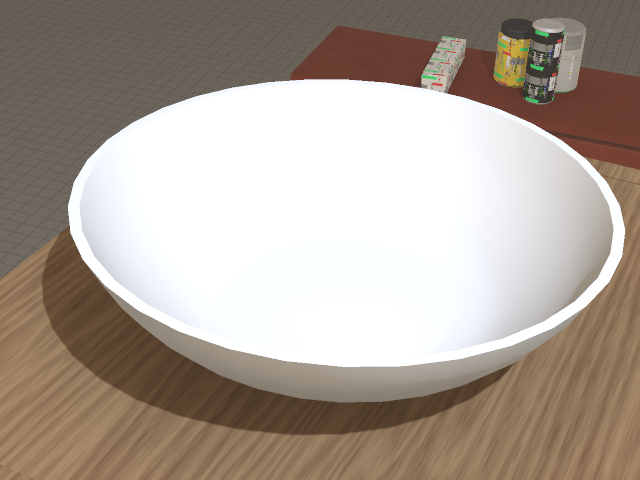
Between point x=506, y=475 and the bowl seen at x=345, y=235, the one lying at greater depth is the bowl seen at x=345, y=235.
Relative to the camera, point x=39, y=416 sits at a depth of 28.8 centimeters.
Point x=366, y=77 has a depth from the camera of 194.2 centimeters.
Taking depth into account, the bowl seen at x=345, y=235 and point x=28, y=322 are 10.2 centimeters apart.
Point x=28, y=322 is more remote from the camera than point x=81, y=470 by 4.9 centimeters.
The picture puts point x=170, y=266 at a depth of 32.8 centimeters.
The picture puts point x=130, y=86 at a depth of 317.3 centimeters.
